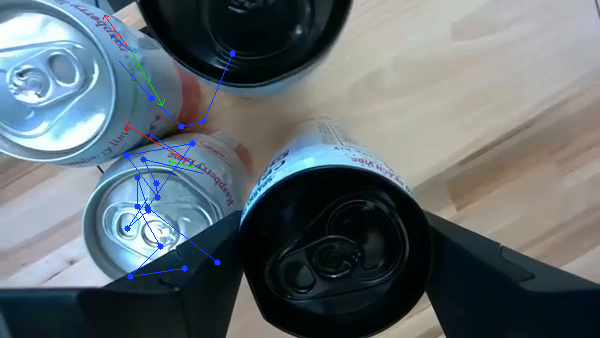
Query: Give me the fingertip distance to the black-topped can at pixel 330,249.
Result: 2.5 centimetres
